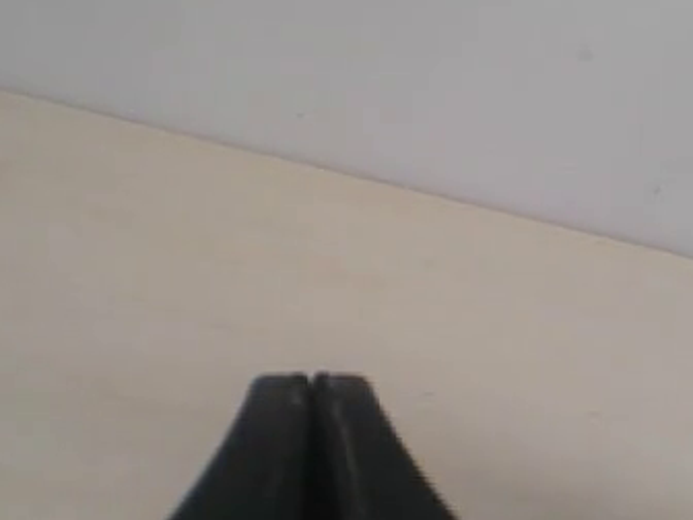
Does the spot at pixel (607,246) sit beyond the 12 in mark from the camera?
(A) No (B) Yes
B
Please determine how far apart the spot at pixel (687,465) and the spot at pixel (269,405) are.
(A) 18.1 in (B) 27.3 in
A
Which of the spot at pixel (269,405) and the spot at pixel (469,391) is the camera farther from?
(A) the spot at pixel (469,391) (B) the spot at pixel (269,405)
A
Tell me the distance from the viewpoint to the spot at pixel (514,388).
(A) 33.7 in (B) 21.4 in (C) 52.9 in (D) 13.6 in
B
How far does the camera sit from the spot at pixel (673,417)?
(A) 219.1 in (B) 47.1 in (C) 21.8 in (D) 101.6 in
C
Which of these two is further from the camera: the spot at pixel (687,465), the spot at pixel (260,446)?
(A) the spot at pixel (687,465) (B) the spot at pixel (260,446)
A
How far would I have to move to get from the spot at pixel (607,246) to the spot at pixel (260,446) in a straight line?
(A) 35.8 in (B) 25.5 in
B
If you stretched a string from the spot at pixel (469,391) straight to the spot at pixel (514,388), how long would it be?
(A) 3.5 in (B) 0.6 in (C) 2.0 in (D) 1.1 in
D
